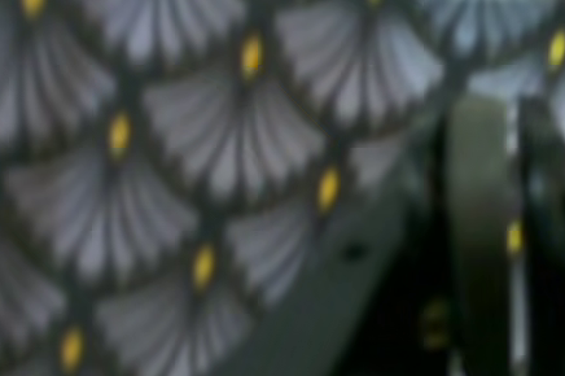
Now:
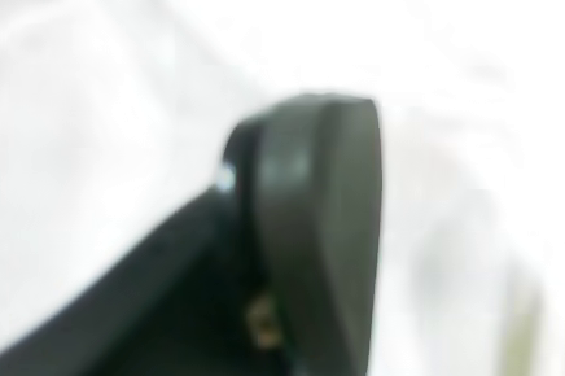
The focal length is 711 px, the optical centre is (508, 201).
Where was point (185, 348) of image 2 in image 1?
on the gripper
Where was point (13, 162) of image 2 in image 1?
out of view
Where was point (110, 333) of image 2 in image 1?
on the gripper
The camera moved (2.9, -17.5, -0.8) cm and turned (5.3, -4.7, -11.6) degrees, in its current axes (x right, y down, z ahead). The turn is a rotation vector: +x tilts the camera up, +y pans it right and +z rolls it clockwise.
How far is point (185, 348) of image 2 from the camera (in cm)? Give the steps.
Same point in image 1: it moves with the camera, so can't triangulate
Depth ≈ 7.5 cm
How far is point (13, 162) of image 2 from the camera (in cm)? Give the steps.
Same point in image 1: out of view, so can't triangulate
Depth ≈ 14.8 cm
